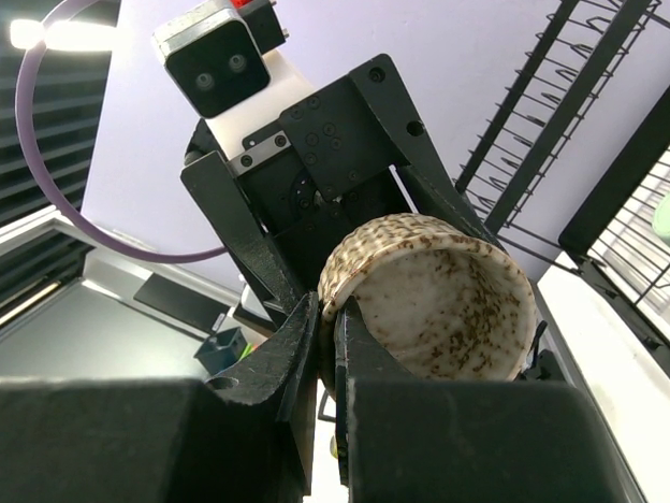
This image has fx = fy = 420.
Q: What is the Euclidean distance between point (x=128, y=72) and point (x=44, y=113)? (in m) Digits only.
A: 2.34
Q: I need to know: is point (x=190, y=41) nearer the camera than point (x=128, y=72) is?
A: Yes.
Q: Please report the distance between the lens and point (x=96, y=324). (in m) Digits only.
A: 3.25
